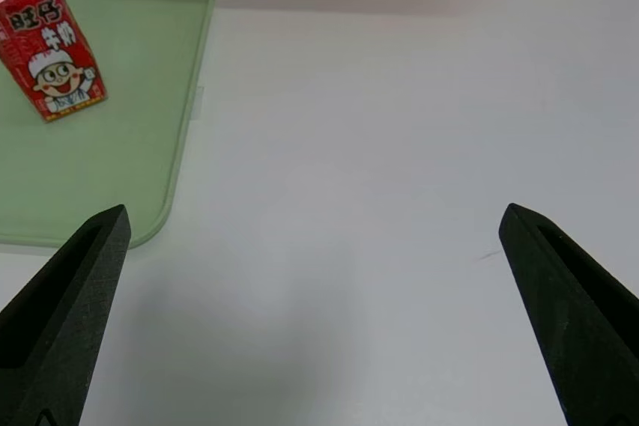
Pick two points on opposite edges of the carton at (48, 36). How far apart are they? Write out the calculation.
Actual size ≈ 5.0 cm
Edge pixels: (2, 61), (76, 22)
Apparent size = √((76 − 2)² + (61 − 22)²) = 84 px
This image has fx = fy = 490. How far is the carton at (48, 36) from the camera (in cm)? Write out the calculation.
Depth = focal length × actual size ÷ apparent size = 490 × 5.0 ÷ 84 = 29.2 cm
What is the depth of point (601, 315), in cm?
8.2
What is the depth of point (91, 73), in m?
0.323
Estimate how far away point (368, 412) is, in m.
0.254
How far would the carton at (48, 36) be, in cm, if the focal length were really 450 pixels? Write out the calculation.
Depth = focal length × actual size ÷ apparent size = 450 × 5.0 ÷ 84 = 26.8 cm
